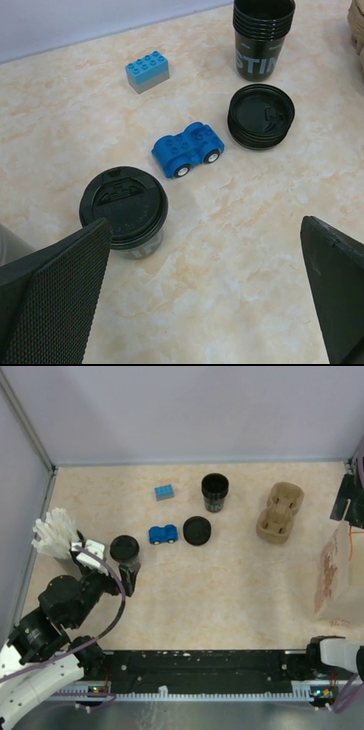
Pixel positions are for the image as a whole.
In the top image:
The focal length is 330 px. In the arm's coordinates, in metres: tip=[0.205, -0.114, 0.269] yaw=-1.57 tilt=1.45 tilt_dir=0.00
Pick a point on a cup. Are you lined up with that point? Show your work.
Cup: pixel (123, 213)
Going straight down, the gripper lands at: (208, 325)
Offset right in the image: about -0.083 m
Offset up in the image: about 0.086 m
Image right, in the arm's axes = (cos(yaw), sin(yaw)) = (cos(-1.57), sin(-1.57)) = (0.001, -1.000)
Image up, in the arm's axes = (-sin(yaw), cos(yaw)) = (1.000, 0.001)
Move = offset right * image right + offset up * image up = -0.083 * (0.001, -1.000) + 0.086 * (1.000, 0.001) = (0.086, 0.083) m
Goal = tip + move = (0.205, -0.114) + (0.086, 0.083) = (0.291, -0.031) m
Distance to move = sqrt(0.086^2 + 0.083^2) = 0.120 m
Lined up (within 0.02 m)? 0.120 >= 0.02, so no
